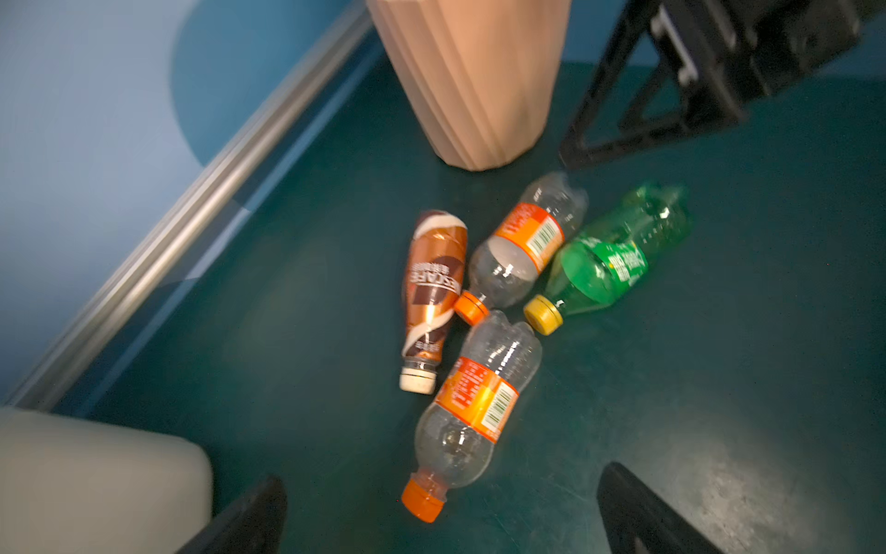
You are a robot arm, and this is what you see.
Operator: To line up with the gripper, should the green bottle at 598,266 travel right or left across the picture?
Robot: left
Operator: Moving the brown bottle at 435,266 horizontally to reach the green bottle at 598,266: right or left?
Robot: right
